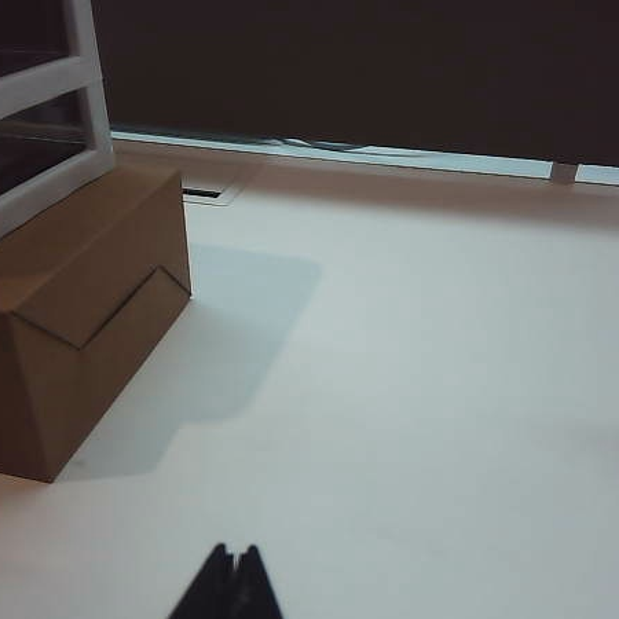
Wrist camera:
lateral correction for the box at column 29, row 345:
left
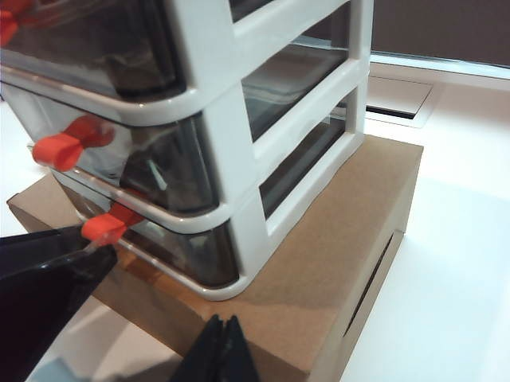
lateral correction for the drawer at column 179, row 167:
left
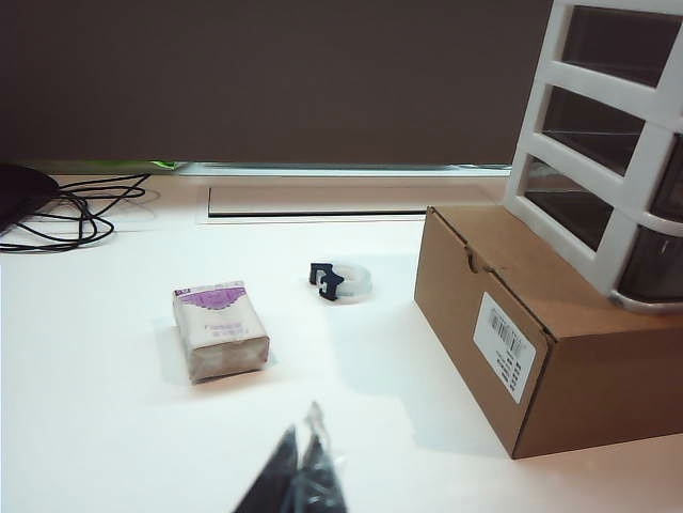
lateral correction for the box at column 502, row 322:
right
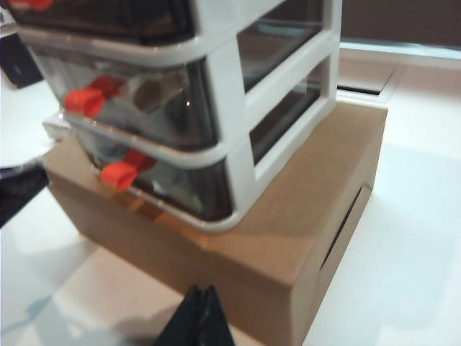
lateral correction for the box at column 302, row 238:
right
